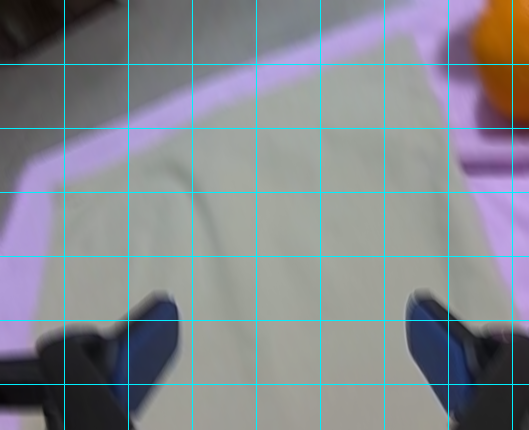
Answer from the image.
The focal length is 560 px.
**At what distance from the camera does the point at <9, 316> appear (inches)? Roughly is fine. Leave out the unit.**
20

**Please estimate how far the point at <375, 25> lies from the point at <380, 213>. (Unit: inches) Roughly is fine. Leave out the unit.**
9

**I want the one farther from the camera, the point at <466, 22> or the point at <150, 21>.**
point at <150, 21>

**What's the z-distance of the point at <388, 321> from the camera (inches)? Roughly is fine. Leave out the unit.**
12

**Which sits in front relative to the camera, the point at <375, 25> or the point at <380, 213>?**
point at <380, 213>

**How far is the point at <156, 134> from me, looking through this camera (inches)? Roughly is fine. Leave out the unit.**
23

